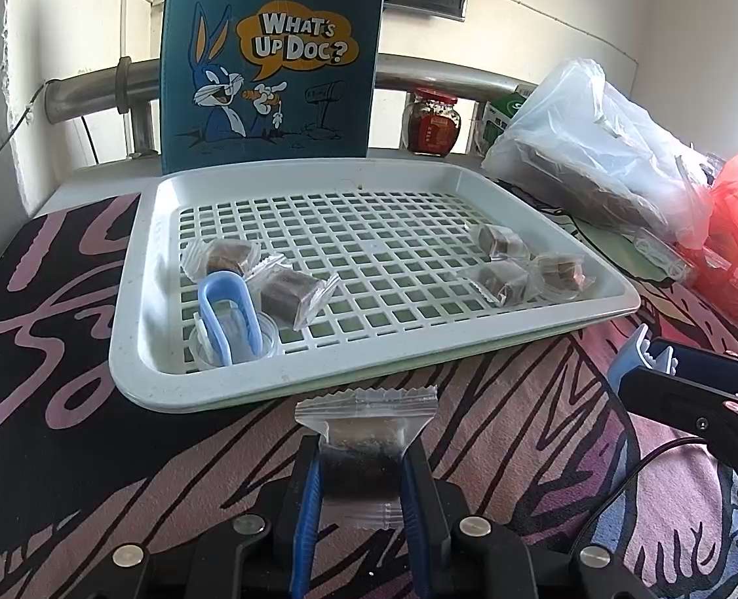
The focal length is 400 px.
Q: I want to know how far the spot at column 453, row 282 is from the camera. (Unit: centimetres)
A: Roughly 25.5 cm from the viewpoint.
Q: I want to know how far the spot at column 313, row 424 is from the camera. (Unit: centimetres)
A: Roughly 10.5 cm from the viewpoint.
Q: I want to know how far the spot at column 293, row 173 is from the camera. (Unit: centimetres)
A: Roughly 34.2 cm from the viewpoint.
Q: I want to know how far the spot at column 428, row 565 is from the camera. (Unit: centimetres)
A: Roughly 6.5 cm from the viewpoint.
Q: I want to know how far the spot at column 140, row 258 is from the camera. (Unit: centimetres)
A: Roughly 19.3 cm from the viewpoint.
Q: I want to know how far the spot at column 624, row 65 is from the camera. (Unit: centimetres)
A: Roughly 173.6 cm from the viewpoint.
Q: From this vantage point, how far off is the spot at column 282, row 569? (Unit: centimetres)
A: I'd say 6.3 cm.
Q: Next, the distance between the spot at column 282, row 569 and the spot at column 624, row 65. (Unit: centimetres)
A: 270.8 cm or so.
